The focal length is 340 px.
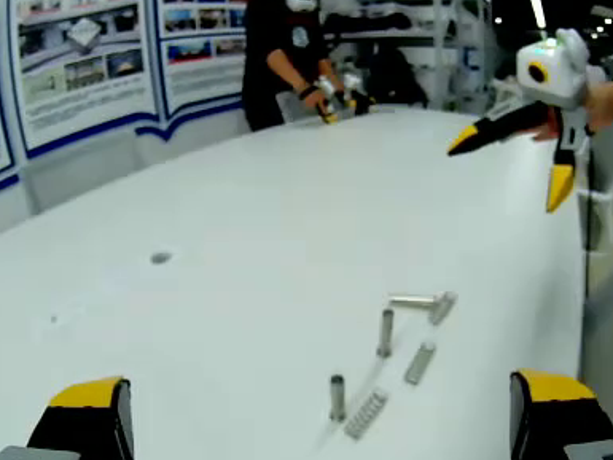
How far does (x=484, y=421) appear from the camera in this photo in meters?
0.241

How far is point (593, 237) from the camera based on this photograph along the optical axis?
90.9 centimetres

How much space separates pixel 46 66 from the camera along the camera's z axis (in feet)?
4.488

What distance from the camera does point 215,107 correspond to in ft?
7.978

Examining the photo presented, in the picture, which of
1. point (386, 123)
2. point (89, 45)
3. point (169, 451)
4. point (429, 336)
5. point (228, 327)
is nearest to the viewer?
point (169, 451)

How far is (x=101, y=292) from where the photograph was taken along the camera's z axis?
0.453m

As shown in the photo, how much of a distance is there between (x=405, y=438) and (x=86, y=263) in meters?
0.579

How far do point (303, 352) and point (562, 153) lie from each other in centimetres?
33.3

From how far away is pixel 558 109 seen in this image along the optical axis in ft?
0.916

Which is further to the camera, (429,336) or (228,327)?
(228,327)

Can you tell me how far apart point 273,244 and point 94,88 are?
191.4 cm

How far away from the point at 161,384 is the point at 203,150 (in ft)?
3.281

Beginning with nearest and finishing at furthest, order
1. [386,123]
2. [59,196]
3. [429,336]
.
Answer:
[429,336]
[59,196]
[386,123]

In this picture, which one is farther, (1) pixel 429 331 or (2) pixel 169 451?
(1) pixel 429 331

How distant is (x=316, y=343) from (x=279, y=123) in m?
1.384

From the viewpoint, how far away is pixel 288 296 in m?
0.429

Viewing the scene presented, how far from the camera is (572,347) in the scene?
11.18 inches

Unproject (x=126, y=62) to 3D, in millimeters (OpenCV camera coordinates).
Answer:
(-1176, -1075, 1772)

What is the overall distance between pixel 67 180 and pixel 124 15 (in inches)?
59.76

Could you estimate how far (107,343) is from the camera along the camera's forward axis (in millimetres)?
359

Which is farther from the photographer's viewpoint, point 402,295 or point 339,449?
point 402,295

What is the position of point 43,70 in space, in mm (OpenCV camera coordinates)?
(-1547, -916, 1362)

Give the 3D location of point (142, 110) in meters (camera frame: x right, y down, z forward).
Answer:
(-1.112, -0.799, 1.989)
